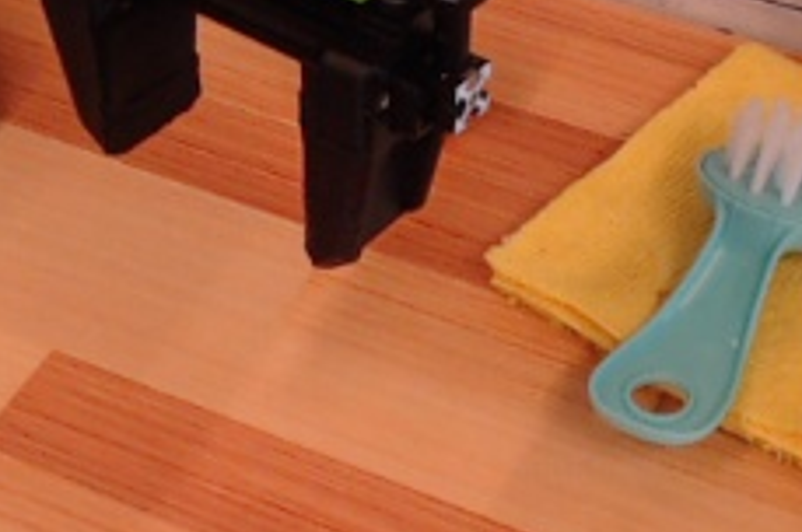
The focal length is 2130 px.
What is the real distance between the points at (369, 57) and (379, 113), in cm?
1.0
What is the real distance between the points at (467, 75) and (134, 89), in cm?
8.5
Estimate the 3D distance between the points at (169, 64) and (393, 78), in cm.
7.7
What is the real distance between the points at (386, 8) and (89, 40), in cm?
6.8
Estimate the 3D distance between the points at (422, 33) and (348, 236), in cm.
4.2
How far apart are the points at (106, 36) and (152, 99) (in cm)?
2.3
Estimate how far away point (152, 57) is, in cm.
41.1
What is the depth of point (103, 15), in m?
0.394
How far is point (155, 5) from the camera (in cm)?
40.5
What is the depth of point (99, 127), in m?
0.409
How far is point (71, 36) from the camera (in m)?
0.396
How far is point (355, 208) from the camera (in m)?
0.370
